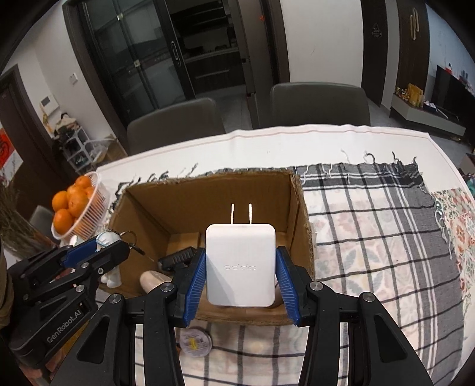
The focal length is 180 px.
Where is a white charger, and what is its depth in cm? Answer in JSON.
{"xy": [240, 251], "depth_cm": 11.1}
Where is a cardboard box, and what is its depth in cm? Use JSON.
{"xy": [170, 215], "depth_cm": 27.8}
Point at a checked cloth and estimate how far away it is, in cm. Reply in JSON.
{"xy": [380, 241], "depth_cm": 25.8}
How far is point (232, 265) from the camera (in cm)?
11.1
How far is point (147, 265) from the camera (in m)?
0.259
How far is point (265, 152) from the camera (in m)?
0.449
